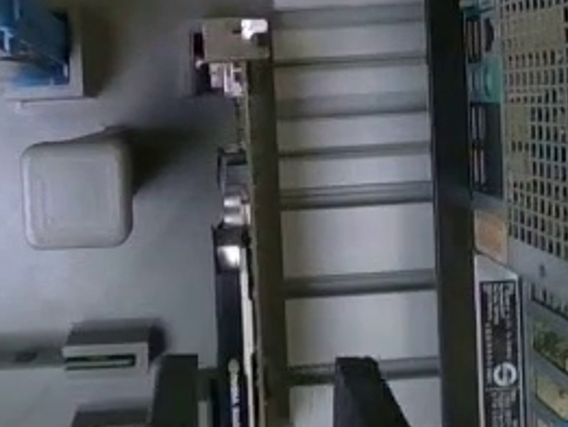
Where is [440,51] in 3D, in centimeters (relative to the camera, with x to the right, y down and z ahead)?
(6.5, -6.8, 36.1)

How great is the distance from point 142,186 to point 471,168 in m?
0.139

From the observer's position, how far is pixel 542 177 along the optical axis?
295mm

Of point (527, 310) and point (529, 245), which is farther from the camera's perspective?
point (527, 310)

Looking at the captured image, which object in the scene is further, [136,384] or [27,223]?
[136,384]

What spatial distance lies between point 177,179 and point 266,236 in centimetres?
4.6

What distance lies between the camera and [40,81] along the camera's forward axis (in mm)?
342

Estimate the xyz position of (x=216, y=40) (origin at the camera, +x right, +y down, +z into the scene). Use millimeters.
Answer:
(-20, -51, 248)

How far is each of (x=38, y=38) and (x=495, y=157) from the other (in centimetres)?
17.9

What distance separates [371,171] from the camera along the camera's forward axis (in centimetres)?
38.6

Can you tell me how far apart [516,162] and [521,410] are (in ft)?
0.402

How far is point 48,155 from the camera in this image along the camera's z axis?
23.1 centimetres

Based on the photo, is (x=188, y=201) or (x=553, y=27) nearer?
(x=553, y=27)

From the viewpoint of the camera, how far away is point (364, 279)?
0.392 m

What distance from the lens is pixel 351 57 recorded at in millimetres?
379

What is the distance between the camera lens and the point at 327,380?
0.396 meters

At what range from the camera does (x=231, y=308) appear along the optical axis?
0.307 m
